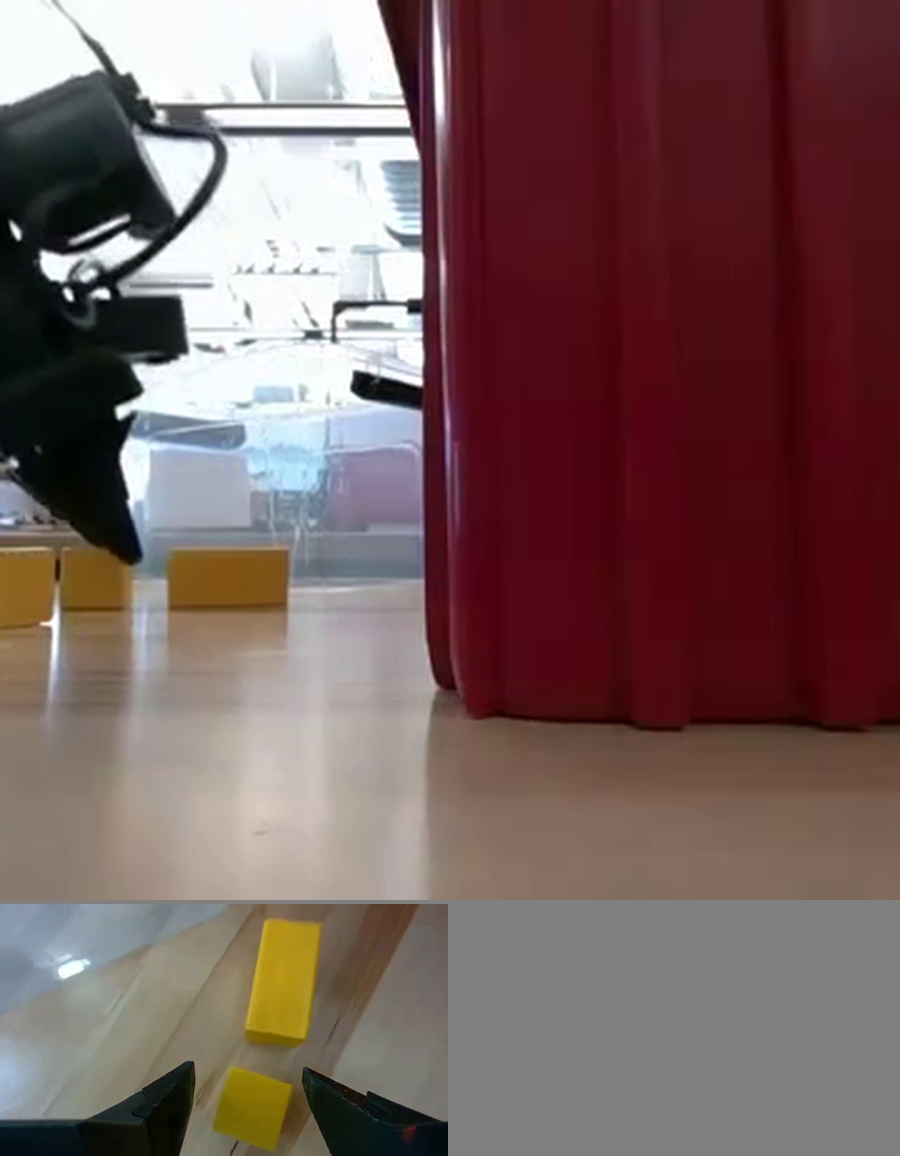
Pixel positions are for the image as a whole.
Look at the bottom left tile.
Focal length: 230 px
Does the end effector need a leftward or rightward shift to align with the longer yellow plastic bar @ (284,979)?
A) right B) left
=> A
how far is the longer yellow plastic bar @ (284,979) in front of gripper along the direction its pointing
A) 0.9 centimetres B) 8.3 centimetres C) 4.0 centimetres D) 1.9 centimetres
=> D
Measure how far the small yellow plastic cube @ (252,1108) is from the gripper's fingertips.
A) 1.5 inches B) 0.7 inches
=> B
